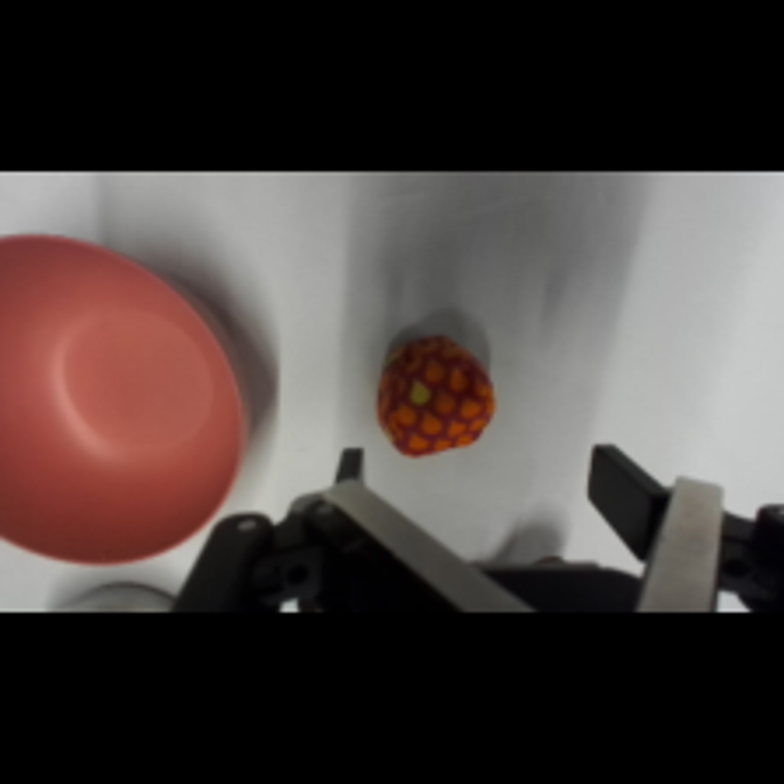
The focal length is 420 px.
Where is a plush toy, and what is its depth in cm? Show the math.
Pixel: (435, 397)
Opposite edges: (421, 339), (446, 448)
Size in pixels = sqrt((446 - 421)^2 + (448 - 339)^2) = 112 px
Physical size ≈ 5.8 cm
Distance = focal length * physical size / size in pixels = 420 * 5.8 / 112 = 21.8 cm
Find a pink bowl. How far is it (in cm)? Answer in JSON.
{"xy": [124, 418], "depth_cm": 26.8}
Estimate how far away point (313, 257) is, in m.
0.244
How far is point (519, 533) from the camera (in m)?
0.294
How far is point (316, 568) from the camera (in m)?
0.100
